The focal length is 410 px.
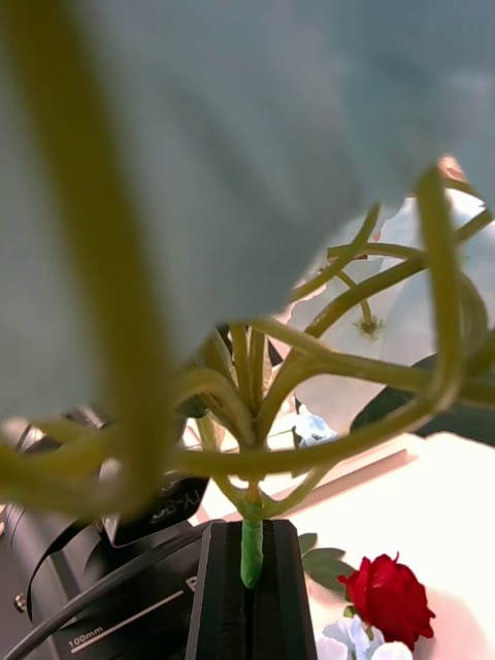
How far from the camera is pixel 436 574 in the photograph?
0.432 meters

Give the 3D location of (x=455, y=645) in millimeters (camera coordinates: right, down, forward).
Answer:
(196, 289, 370)

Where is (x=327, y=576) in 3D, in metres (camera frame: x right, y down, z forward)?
(0.101, 0.292, 0.477)

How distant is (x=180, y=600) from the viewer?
17.1 cm

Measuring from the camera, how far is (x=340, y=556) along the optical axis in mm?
501

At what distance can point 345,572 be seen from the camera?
1.556ft

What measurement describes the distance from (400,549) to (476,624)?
10.7 cm

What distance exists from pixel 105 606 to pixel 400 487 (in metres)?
0.488

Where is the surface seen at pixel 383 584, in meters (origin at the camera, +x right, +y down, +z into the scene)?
(0.134, 0.242, 0.383)

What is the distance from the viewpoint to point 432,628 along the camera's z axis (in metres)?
0.380

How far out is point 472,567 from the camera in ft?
1.385

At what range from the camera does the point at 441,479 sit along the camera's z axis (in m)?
0.539

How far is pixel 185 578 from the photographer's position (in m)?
0.178

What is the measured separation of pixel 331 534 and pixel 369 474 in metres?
0.113

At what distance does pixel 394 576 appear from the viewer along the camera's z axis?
1.262 feet
